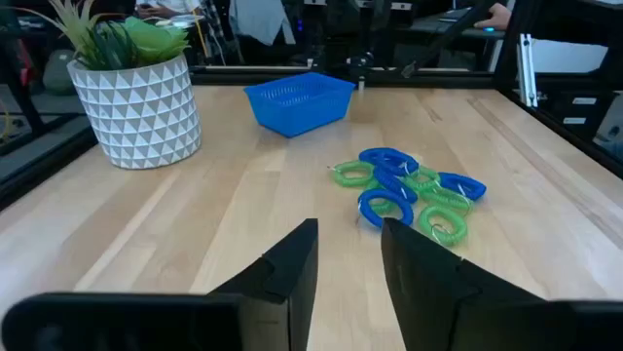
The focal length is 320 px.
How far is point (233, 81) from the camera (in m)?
0.724
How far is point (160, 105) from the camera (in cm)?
38.1
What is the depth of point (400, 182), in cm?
35.8
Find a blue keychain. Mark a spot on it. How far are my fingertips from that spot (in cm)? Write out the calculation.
Where the fingertips would meet: pixel (343, 233), depth: about 11.0 cm
Blue keychain: pixel (459, 183), depth: about 37.0 cm
Forward = object depth - fingertip depth = 37.0 - 11.0 = 26.0 cm
Right of the fingertips: about 16.2 cm
Down from the fingertips: about -1.3 cm
Distance = sqrt(forward^2 + right^2 + down^2) = sqrt(26.0^2 + 16.2^2 + (-1.3)^2) = 30.7 cm
